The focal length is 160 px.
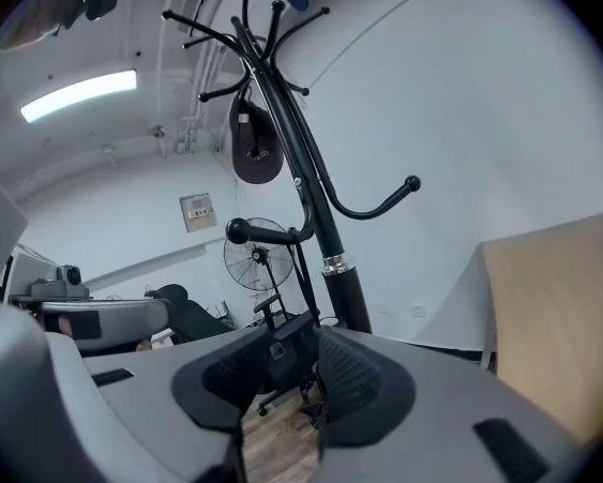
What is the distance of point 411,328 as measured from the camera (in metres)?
0.993

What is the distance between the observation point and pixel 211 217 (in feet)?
8.221

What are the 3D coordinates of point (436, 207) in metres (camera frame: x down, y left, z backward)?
(-0.187, -0.727, -0.739)

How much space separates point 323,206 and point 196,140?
3374mm

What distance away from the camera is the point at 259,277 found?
2.051 m

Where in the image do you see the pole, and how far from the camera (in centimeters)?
[302, 175], 21.4 centimeters

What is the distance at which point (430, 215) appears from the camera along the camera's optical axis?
77.8 cm

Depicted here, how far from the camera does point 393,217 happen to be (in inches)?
37.41

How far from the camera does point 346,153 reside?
1.068 m

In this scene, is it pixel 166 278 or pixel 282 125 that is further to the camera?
pixel 166 278

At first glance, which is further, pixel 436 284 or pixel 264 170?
pixel 436 284

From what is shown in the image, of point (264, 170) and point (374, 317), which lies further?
point (374, 317)

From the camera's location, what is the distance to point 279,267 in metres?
1.993

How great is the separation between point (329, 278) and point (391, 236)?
0.946 meters

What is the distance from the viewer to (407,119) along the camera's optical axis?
0.703 meters

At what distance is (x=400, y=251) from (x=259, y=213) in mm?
1892

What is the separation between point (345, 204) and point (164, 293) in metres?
1.345

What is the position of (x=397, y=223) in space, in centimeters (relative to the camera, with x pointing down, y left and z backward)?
(-11.5, -59.8, -93.8)
